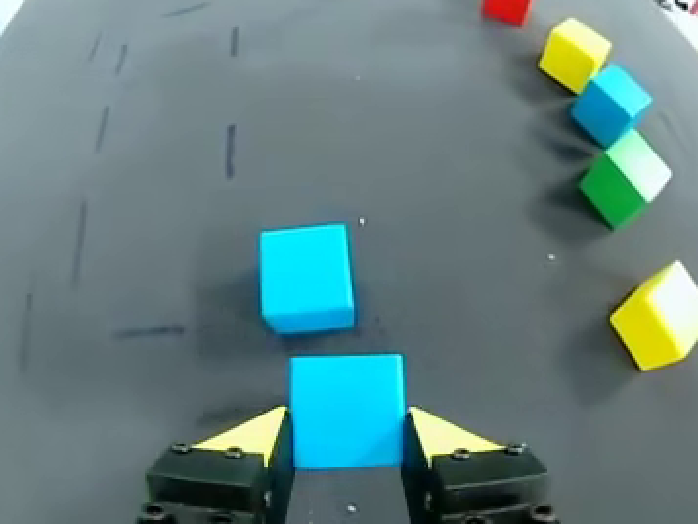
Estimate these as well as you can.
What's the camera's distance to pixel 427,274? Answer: 6.4 in
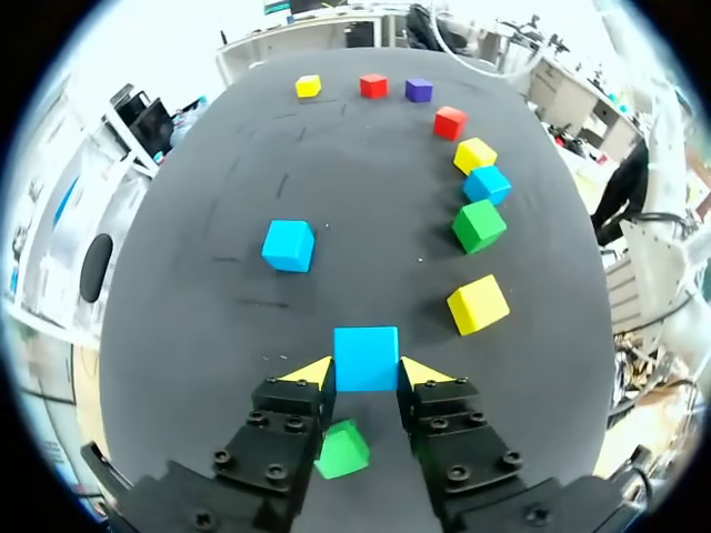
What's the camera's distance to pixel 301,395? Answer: 2.8 in
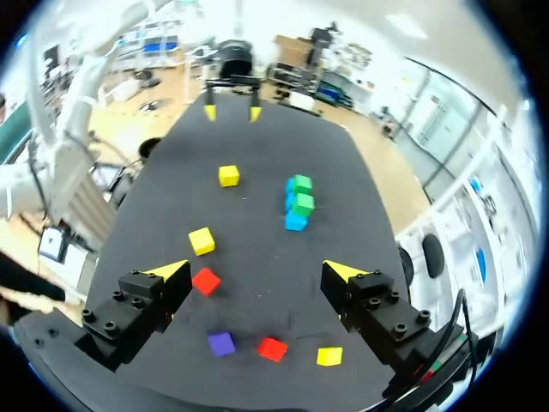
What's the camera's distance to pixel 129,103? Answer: 73.9 in
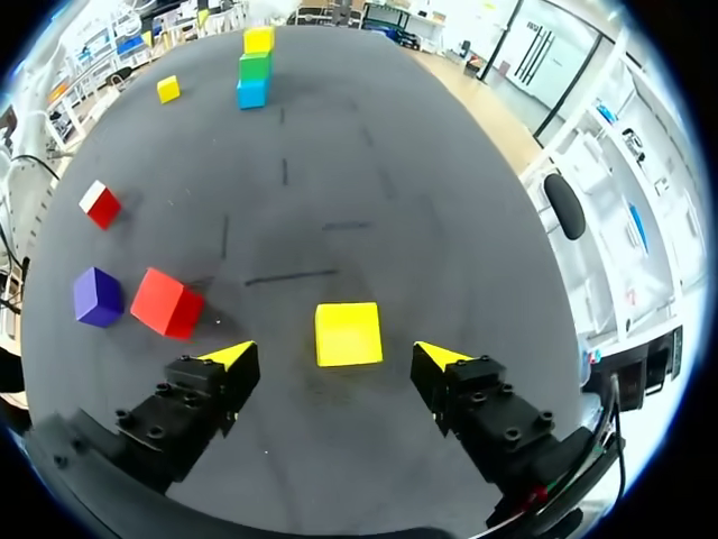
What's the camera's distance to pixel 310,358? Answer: 5.0 in
